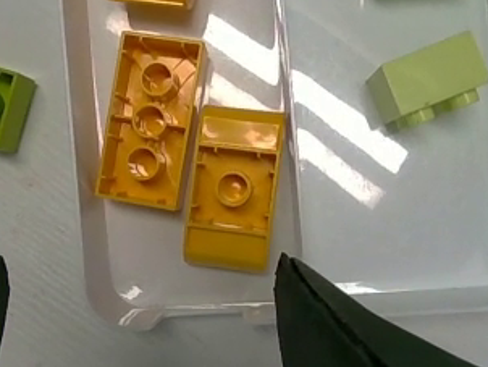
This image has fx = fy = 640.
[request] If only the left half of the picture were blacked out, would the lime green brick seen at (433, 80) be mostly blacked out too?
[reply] no
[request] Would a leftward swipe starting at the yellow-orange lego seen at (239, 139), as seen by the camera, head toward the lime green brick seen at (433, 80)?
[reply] no
